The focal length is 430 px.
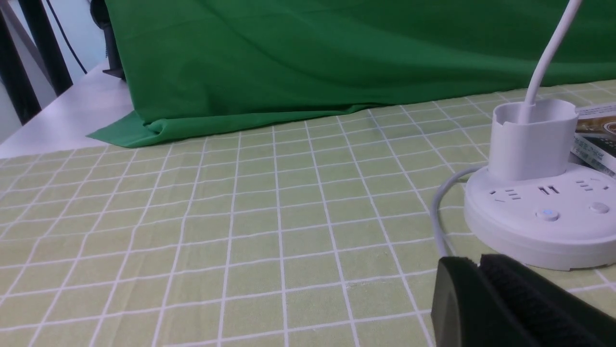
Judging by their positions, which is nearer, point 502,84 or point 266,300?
point 266,300

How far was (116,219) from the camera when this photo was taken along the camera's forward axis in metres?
0.468

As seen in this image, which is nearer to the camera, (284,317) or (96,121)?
(284,317)

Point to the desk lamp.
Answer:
[544,217]

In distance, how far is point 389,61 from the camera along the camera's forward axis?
609 mm

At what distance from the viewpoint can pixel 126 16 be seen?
58.4cm

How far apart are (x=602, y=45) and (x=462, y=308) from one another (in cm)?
69.1

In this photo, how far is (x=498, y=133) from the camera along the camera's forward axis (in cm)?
37.6

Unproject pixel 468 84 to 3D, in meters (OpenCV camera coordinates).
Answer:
(0.229, -0.136, 0.629)

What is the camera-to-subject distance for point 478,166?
1.507 feet

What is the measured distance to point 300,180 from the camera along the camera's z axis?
495mm

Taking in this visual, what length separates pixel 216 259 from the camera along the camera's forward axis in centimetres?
39.1

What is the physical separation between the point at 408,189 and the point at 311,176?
0.374 feet

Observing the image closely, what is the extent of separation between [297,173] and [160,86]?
264mm

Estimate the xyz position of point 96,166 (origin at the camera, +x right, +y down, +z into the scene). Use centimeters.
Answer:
(-28.7, -1.8, 58.9)

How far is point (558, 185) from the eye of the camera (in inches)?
14.65

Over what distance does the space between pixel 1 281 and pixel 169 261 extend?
155 millimetres

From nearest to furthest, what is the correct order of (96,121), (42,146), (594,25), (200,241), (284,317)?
(284,317) < (200,241) < (594,25) < (42,146) < (96,121)
